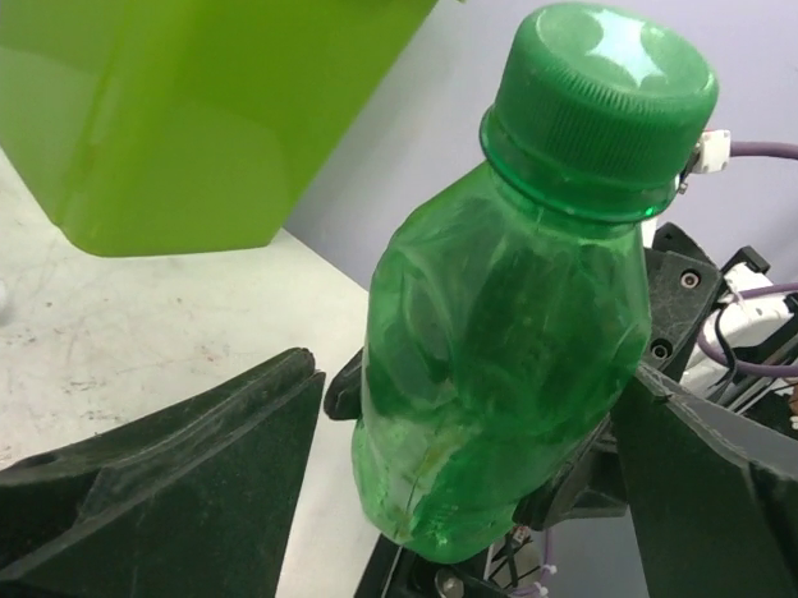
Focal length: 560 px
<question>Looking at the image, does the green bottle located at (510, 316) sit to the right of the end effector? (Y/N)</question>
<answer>Y</answer>
